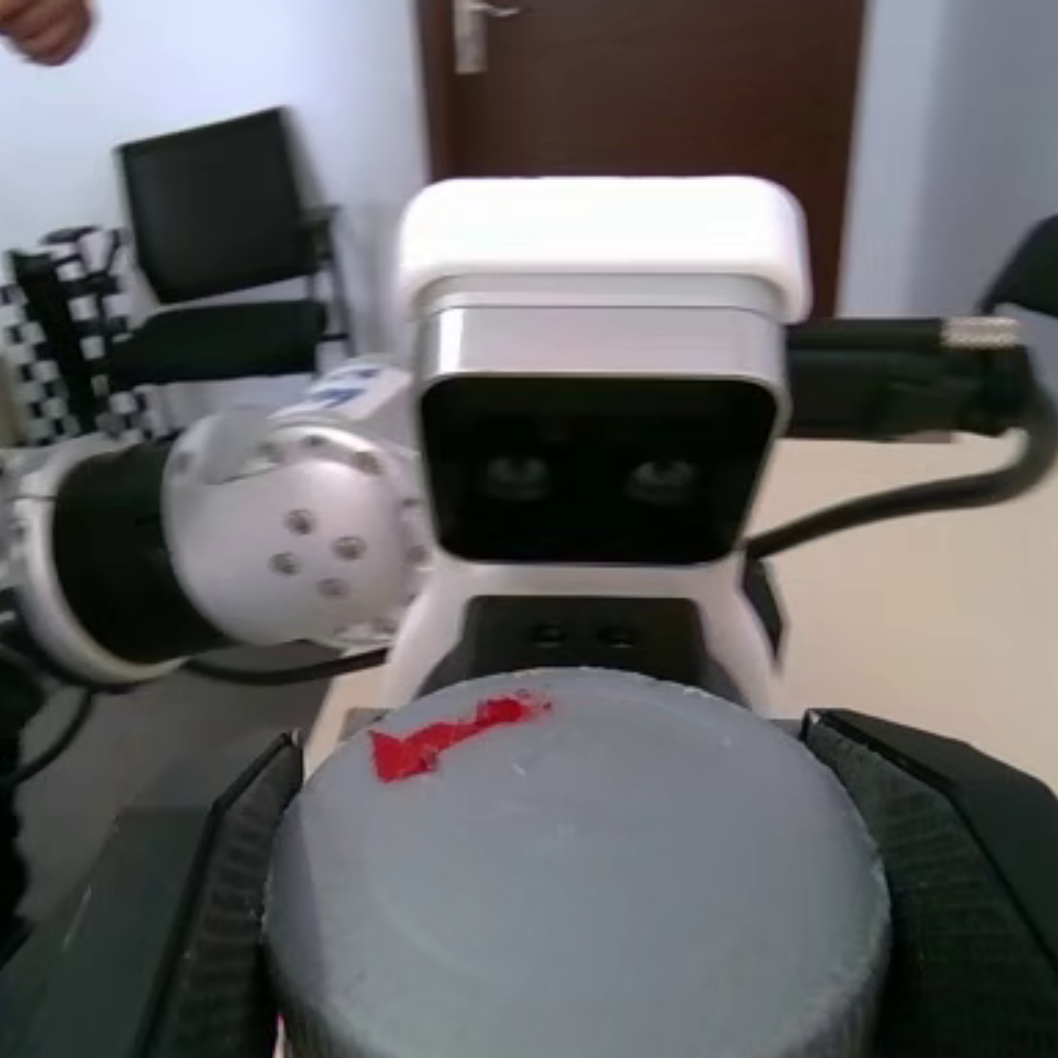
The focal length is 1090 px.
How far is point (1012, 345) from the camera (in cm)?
14.4
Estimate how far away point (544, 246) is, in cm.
12.1
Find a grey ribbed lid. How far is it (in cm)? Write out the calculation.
Location: (577, 951)
Endpoints: (268, 934), (888, 934)
Size in the image = 888 - 268 = 620 px
Real size ≈ 4.4 cm
Distance from the camera = focal length × real size / size in the image = 1090 × 4.4 / 620 = 7.7 cm
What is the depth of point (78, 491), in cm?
27.3
